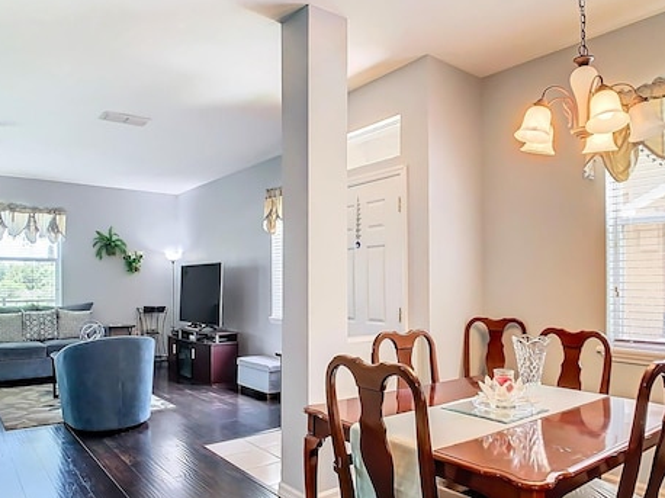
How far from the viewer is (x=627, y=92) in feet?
7.70

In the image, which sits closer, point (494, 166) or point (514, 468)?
point (514, 468)

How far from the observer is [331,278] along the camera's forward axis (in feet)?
9.97

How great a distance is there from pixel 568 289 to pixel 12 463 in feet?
13.1

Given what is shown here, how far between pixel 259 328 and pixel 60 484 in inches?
134

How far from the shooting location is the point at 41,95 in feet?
14.2

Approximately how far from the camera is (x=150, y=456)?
12.2 feet

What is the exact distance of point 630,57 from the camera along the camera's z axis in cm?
318

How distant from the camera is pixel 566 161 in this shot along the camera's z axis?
11.2 ft

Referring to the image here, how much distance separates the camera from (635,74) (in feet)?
10.3

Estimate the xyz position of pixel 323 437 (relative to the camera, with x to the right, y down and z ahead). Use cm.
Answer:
(-4, 78, 209)

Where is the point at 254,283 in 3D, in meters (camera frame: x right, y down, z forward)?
(-0.99, 0.45, 6.62)

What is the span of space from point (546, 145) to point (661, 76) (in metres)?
1.37

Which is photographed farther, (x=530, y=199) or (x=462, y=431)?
(x=530, y=199)

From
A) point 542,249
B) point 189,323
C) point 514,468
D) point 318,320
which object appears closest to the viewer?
point 514,468

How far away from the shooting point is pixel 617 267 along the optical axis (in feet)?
10.4

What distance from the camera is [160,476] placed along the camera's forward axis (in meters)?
3.33

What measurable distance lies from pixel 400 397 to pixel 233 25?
241cm

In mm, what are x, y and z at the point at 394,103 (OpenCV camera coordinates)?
(454, -1057, 3891)

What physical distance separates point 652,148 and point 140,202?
24.0 ft

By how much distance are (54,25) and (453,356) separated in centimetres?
333

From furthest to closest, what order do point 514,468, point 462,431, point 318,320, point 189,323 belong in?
1. point 189,323
2. point 318,320
3. point 462,431
4. point 514,468

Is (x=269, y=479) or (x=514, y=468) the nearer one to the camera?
(x=514, y=468)
